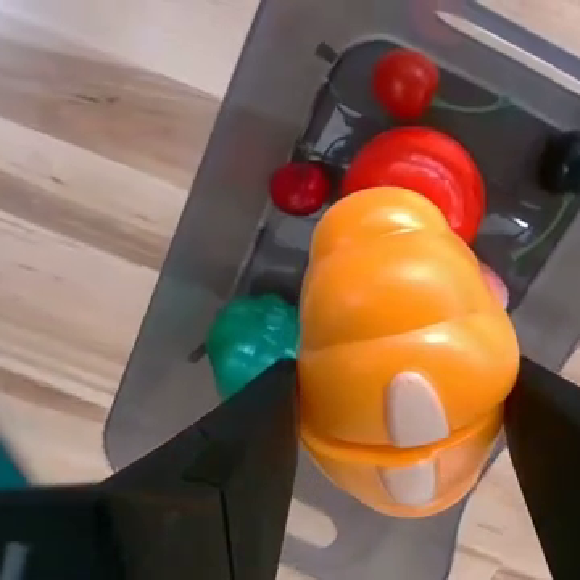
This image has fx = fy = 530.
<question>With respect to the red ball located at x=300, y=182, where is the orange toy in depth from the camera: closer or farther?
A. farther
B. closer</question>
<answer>B. closer</answer>
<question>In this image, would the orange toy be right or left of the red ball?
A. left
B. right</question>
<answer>B. right</answer>
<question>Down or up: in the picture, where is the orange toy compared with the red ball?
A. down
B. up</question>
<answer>A. down</answer>
